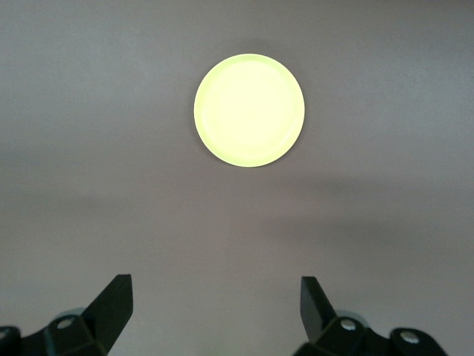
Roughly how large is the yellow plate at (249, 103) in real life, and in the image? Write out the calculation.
Real size ≈ 18.7 cm
Opposite edges: (249, 53), (249, 166)
Size in pixels = 166 − 53 = 113 px
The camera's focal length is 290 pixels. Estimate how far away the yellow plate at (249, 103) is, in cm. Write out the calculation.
Distance = focal length × real size ÷ size in pixels = 290 × 18.7 ÷ 113 = 48.0 cm
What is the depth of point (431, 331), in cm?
56.5
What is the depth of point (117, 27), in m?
0.473
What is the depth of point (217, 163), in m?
0.516
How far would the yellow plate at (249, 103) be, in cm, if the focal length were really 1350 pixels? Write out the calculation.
Distance = focal length × real size ÷ size in pixels = 1350 × 18.7 ÷ 113 = 223.4 cm
